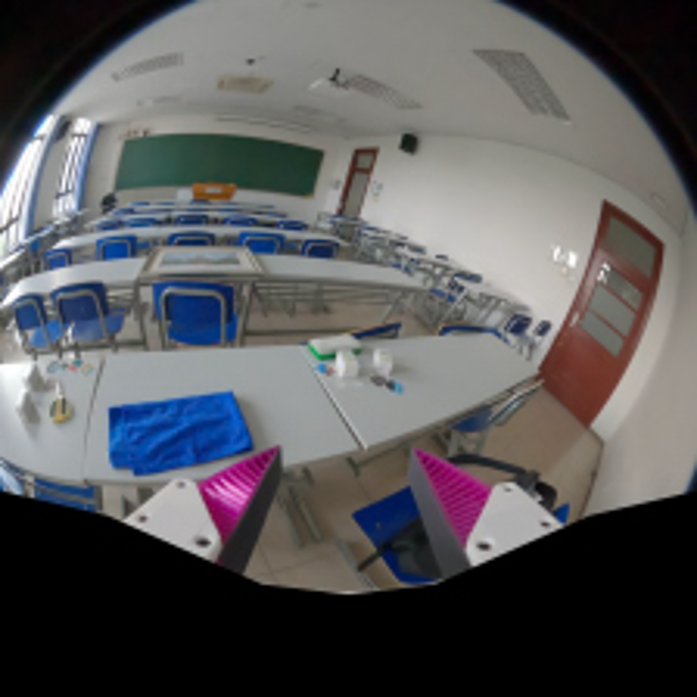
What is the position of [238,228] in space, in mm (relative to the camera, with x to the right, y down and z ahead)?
(-1000, -1073, 2149)

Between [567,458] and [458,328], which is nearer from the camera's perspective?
[458,328]

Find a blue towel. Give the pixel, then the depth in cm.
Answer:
(178, 430), 42.7 cm

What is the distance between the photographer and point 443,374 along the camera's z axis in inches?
36.16

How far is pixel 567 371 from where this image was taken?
9.852 feet

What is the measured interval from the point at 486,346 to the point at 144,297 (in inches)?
118.45

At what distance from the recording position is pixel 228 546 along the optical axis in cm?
6.3

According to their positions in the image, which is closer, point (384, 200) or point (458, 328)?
point (458, 328)

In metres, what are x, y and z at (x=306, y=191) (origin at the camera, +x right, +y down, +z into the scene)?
(-1.154, -4.251, 6.490)

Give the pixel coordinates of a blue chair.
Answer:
[390, 514]

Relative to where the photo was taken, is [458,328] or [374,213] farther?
[374,213]

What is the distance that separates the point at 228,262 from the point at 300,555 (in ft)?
4.742

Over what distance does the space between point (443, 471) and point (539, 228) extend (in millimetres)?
4325

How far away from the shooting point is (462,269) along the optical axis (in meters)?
3.911

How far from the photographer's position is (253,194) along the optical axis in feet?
18.994

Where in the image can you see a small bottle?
(57, 406)

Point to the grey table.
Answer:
[312, 399]

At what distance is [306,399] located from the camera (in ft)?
2.105

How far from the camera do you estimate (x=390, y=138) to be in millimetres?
4816

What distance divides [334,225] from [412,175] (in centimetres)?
200.0

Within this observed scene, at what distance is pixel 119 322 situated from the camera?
3.603 feet

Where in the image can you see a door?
[614,312]
